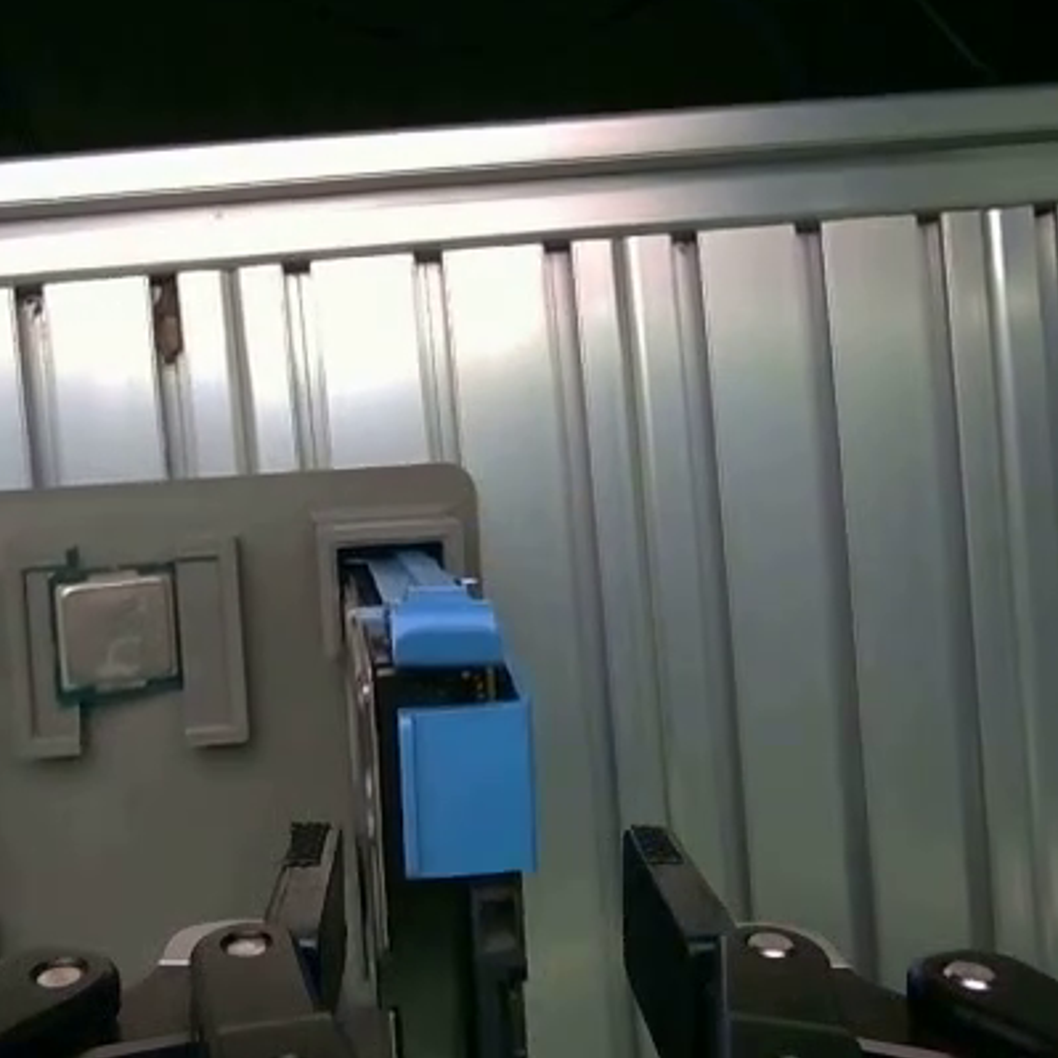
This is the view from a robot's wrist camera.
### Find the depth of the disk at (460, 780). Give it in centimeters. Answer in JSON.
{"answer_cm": 15.9}

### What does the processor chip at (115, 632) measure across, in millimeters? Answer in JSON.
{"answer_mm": 34}

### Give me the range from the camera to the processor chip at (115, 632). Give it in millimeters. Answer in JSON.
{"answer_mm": 296}

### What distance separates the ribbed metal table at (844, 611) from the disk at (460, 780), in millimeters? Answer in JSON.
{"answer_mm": 212}

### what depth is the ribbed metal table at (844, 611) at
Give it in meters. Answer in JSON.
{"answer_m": 0.328}

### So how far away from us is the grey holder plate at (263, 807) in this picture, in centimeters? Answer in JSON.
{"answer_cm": 30.8}

